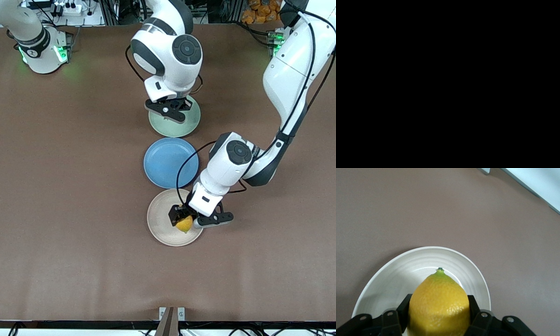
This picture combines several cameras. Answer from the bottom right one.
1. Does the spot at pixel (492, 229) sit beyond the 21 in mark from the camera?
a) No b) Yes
a)
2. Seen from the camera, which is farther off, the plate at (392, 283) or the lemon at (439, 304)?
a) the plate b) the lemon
a)
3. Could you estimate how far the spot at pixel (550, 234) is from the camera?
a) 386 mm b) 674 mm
a)
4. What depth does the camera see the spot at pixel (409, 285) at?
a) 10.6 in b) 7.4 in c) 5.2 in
b)
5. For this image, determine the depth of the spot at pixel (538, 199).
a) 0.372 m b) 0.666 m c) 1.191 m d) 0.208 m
a)
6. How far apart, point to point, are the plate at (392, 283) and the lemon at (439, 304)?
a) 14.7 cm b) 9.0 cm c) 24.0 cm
b)
